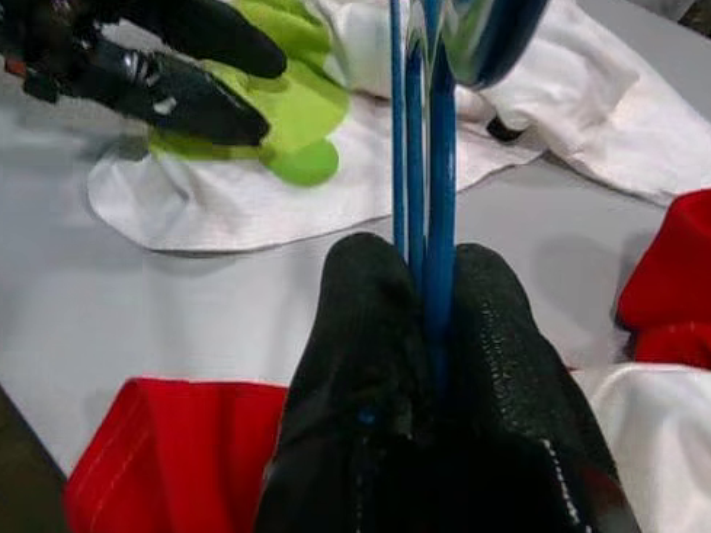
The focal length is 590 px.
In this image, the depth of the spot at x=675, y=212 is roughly 0.244 m.
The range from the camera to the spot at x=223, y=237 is 0.235 m.
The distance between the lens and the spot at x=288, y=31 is 0.321 m.
